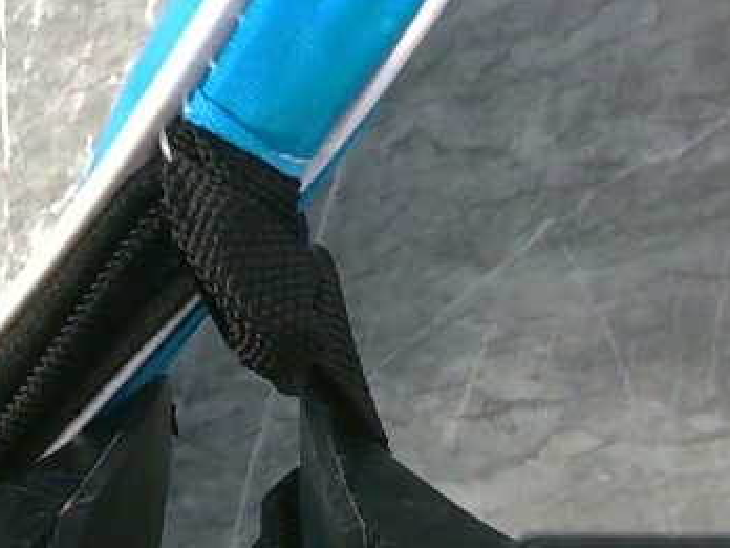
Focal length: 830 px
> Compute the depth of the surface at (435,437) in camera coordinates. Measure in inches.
Approximately 11.9 inches.
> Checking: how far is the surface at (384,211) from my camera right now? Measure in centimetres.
About 31.7 centimetres.
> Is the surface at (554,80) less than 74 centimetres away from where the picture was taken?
Yes.
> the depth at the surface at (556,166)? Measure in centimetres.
Its depth is about 29.6 centimetres.
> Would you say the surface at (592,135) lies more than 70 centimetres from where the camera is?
No.
